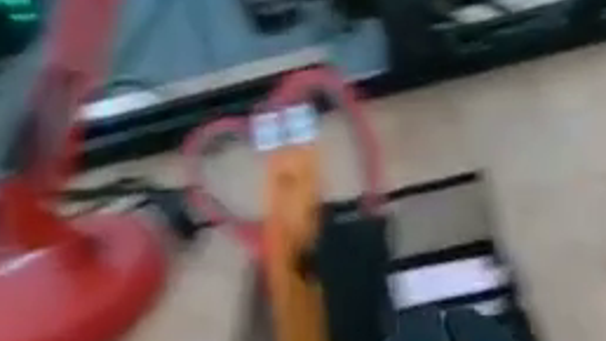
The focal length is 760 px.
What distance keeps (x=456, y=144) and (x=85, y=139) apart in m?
0.364

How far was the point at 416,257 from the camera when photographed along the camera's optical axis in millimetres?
424

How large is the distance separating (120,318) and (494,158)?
0.262m

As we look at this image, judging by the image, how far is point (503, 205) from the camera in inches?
18.13

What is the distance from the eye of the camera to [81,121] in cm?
47.6

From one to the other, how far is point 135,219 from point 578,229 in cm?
29.0

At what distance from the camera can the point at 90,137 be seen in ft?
2.392

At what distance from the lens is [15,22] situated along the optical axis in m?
4.753

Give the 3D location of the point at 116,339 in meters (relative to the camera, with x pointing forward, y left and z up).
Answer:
(0.456, 0.109, -0.100)

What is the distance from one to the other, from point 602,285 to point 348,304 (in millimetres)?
178

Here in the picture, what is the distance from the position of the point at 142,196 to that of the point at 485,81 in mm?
290

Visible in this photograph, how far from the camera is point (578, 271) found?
1.264 ft

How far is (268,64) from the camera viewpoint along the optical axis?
785 millimetres

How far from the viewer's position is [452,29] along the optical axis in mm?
675

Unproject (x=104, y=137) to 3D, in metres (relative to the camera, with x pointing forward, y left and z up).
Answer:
(0.716, 0.180, 0.029)

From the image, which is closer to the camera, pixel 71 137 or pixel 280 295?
pixel 280 295

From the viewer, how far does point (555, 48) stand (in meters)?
0.632

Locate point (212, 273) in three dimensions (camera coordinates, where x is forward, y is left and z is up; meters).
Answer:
(0.491, 0.057, -0.066)

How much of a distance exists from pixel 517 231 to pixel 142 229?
24.6cm
